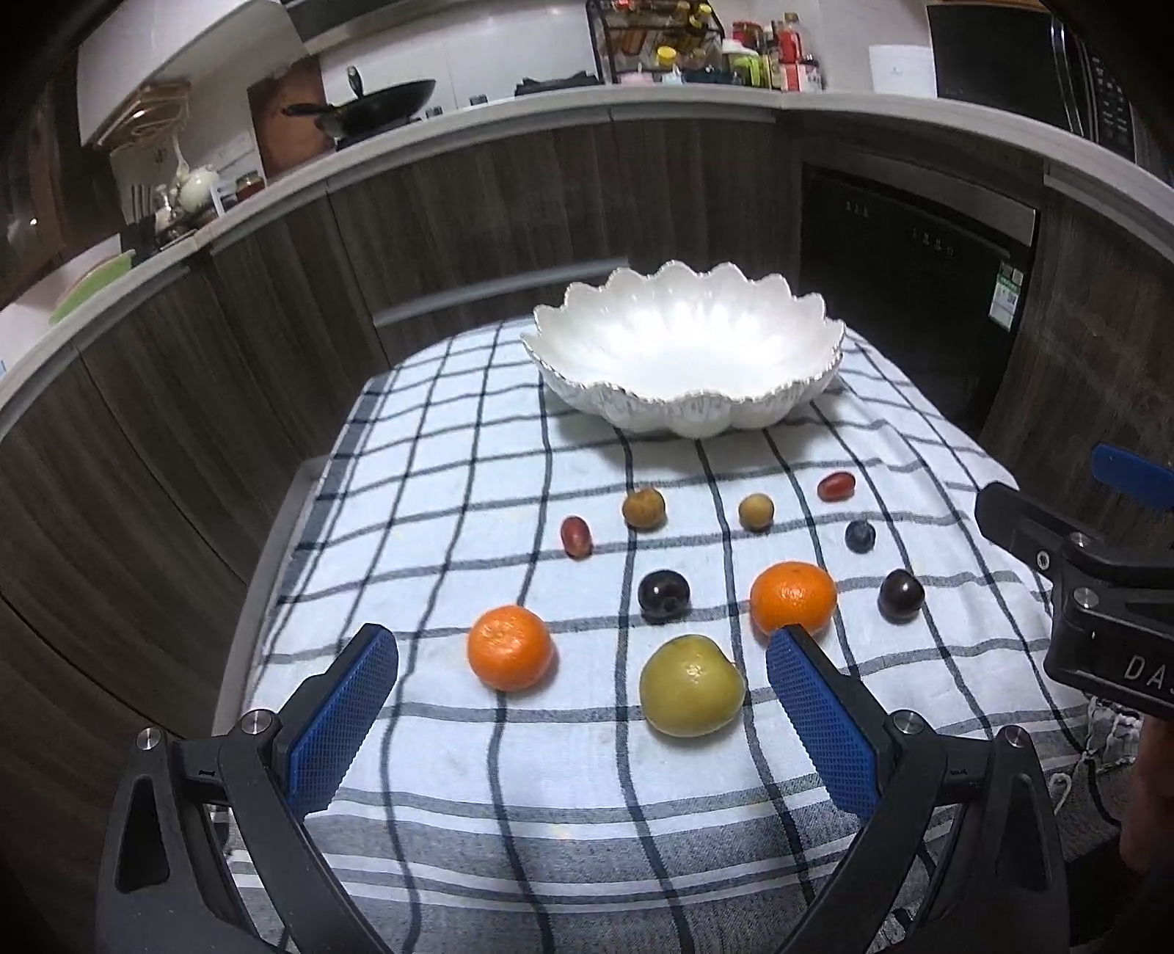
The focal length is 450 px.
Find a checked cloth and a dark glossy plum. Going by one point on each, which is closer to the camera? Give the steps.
Checked cloth: pixel (456, 470), depth ≈ 36.1 cm
Dark glossy plum: pixel (662, 595), depth ≈ 23.2 cm
Compare the depths: 23.2 < 36.1
Answer: dark glossy plum
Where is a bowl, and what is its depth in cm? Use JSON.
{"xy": [687, 353], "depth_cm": 43.7}
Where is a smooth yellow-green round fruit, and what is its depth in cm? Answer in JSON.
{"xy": [692, 687], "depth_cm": 17.0}
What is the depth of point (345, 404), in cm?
103.1
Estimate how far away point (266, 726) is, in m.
0.061
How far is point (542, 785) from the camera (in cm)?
18.4
